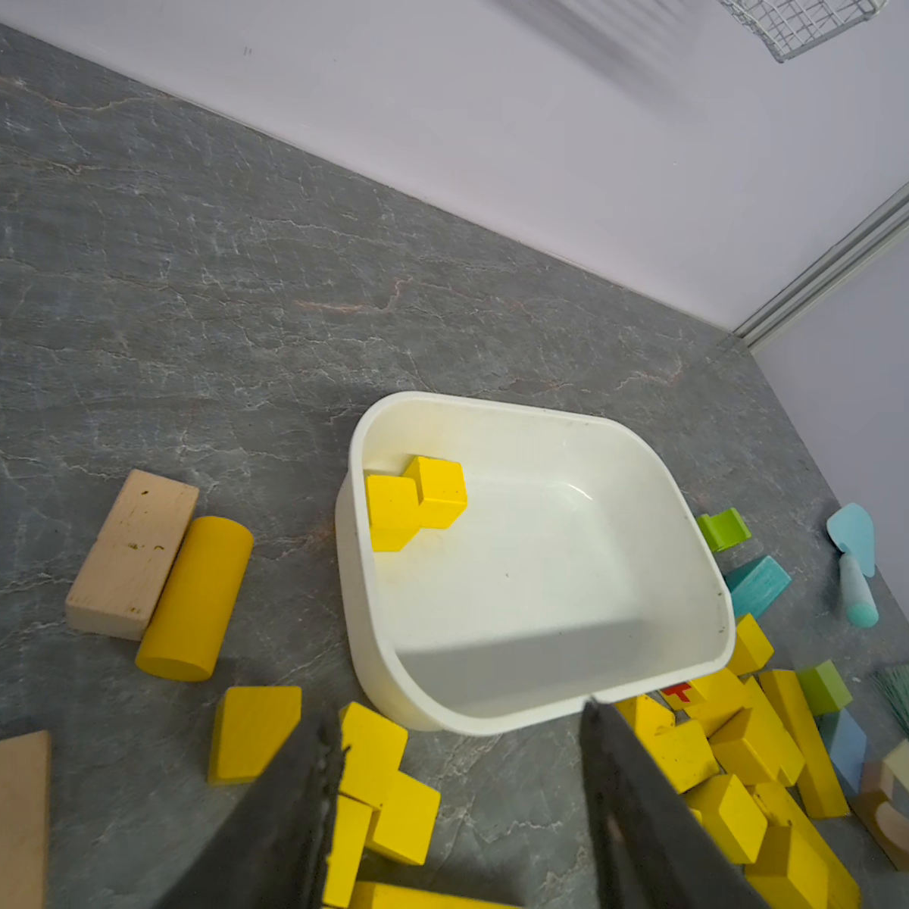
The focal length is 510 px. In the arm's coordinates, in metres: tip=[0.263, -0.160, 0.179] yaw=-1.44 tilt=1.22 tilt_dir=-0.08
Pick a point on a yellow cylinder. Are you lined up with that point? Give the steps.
Yellow cylinder: pixel (178, 654)
Going straight down, the gripper lands at: (246, 826)
Offset right in the picture ≈ -0.044 m
Offset up in the picture ≈ 0.048 m
Picture right, in the arm's axes = (cos(yaw), sin(yaw)) = (cos(-1.44), sin(-1.44)) = (0.130, -0.991)
Picture up, in the arm's axes = (-sin(yaw), cos(yaw)) = (0.991, 0.130)
Move = offset right * picture right + offset up * picture up = -0.044 * (0.130, -0.991) + 0.048 * (0.991, 0.130) = (0.042, 0.050) m
New position = tip + move = (0.263, -0.160) + (0.042, 0.050) = (0.305, -0.110) m
Length of the move = sqrt(0.042^2 + 0.050^2) = 0.065 m
Lined up (within 0.02 m)? 0.065 >= 0.02, so no
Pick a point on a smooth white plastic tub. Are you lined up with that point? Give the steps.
Smooth white plastic tub: pixel (541, 607)
Going straight down, the gripper lands at: (246, 826)
Offset right in the picture ≈ 0.158 m
Offset up in the picture ≈ 0.116 m
Picture right, in the arm's axes = (cos(yaw), sin(yaw)) = (cos(-1.44), sin(-1.44)) = (0.130, -0.991)
Picture up, in the arm's axes = (-sin(yaw), cos(yaw)) = (0.991, 0.130)
Move = offset right * picture right + offset up * picture up = 0.158 * (0.130, -0.991) + 0.116 * (0.991, 0.130) = (0.135, -0.141) m
New position = tip + move = (0.263, -0.160) + (0.135, -0.141) = (0.398, -0.301) m
Length of the move = sqrt(0.135^2 + (-0.141)^2) = 0.195 m
Lined up (within 0.02 m)? 0.195 >= 0.02, so no
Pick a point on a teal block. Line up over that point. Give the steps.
Teal block: pixel (758, 582)
Going straight down, the gripper lands at: (246, 826)
Offset right in the picture ≈ 0.361 m
Offset up in the picture ≈ 0.168 m
Picture right, in the arm's axes = (cos(yaw), sin(yaw)) = (cos(-1.44), sin(-1.44)) = (0.130, -0.991)
Picture up, in the arm's axes = (-sin(yaw), cos(yaw)) = (0.991, 0.130)
Move = offset right * picture right + offset up * picture up = 0.361 * (0.130, -0.991) + 0.168 * (0.991, 0.130) = (0.213, -0.336) m
New position = tip + move = (0.263, -0.160) + (0.213, -0.336) = (0.476, -0.496) m
Length of the move = sqrt(0.213^2 + (-0.336)^2) = 0.398 m
Lined up before the move (within 0.02 m)? 0.398 >= 0.02, so no
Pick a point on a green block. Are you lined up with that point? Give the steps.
Green block: pixel (824, 686)
Going straight down, the gripper lands at: (246, 826)
Offset right in the picture ≈ 0.406 m
Offset up in the picture ≈ 0.099 m
Picture right, in the arm's axes = (cos(yaw), sin(yaw)) = (cos(-1.44), sin(-1.44)) = (0.130, -0.991)
Picture up, in the arm's axes = (-sin(yaw), cos(yaw)) = (0.991, 0.130)
Move = offset right * picture right + offset up * picture up = 0.406 * (0.130, -0.991) + 0.099 * (0.991, 0.130) = (0.151, -0.389) m
New position = tip + move = (0.263, -0.160) + (0.151, -0.389) = (0.414, -0.549) m
Length of the move = sqrt(0.151^2 + (-0.389)^2) = 0.417 m
Lined up (within 0.02 m)? 0.417 >= 0.02, so no
